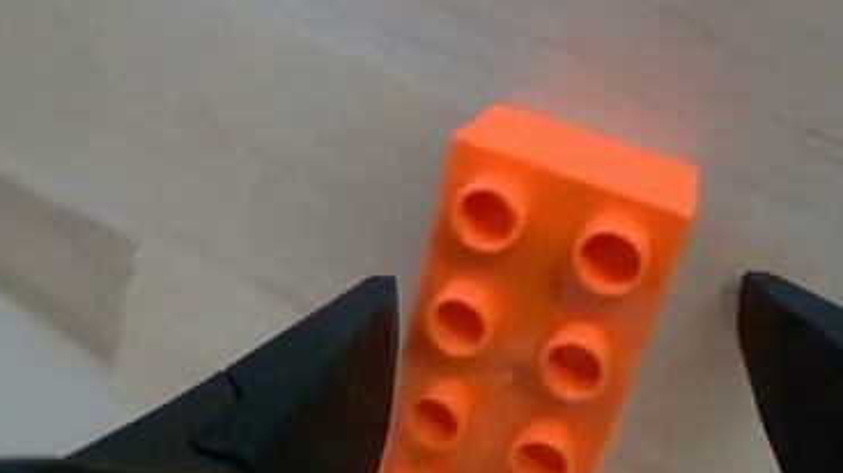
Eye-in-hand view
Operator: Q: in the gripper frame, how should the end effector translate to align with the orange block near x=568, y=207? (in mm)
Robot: Just 3 mm left and 19 mm up.
